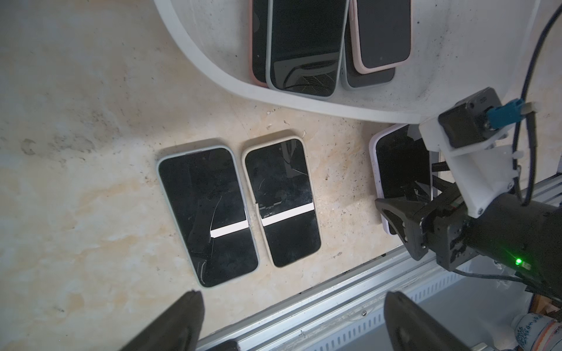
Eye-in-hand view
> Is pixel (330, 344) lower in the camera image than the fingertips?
Yes.
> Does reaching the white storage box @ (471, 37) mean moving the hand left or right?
Measured against the claw, the white storage box @ (471, 37) lies right.
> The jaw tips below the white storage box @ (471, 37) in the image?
Yes.
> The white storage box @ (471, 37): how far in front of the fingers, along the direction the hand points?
Counting only the direction the gripper points, the white storage box @ (471, 37) is ahead of the jaw tips by 0.229 metres.
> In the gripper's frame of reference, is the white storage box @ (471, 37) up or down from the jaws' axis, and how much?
The up/down move of the end effector in its own frame that lines it up with the white storage box @ (471, 37) is 0.130 metres up.
